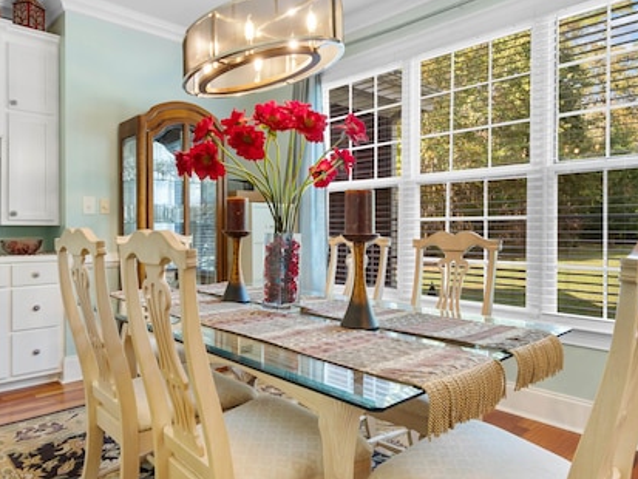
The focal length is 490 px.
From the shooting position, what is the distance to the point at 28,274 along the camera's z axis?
126 inches

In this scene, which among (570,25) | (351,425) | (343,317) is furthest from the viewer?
(570,25)

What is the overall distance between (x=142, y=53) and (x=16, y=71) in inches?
35.8

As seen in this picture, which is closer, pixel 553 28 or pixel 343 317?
pixel 343 317

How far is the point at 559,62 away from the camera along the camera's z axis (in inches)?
108

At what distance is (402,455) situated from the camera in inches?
50.1

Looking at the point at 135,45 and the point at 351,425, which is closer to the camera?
the point at 351,425

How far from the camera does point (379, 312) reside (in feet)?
6.45

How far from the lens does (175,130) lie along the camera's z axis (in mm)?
3704

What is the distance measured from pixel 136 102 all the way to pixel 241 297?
2.39m

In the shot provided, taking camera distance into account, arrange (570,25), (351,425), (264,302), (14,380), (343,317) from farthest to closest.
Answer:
(14,380) > (570,25) > (264,302) > (343,317) > (351,425)

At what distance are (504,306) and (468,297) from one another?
0.28m

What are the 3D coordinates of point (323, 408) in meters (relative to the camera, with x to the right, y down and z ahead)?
(0.01, 0.40, 1.17)

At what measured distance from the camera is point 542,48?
2757mm

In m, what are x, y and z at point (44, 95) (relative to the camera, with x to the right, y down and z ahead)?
(-1.96, -1.03, 3.46)

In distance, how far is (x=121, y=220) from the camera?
3725 mm

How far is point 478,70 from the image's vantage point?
310 centimetres

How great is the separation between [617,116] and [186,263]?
248 centimetres

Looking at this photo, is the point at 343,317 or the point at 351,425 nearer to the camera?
the point at 351,425

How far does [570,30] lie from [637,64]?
415 millimetres

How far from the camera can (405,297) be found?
11.5 feet

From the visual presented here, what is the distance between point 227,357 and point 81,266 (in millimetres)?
627

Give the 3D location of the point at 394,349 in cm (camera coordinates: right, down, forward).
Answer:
(22, 32, 140)
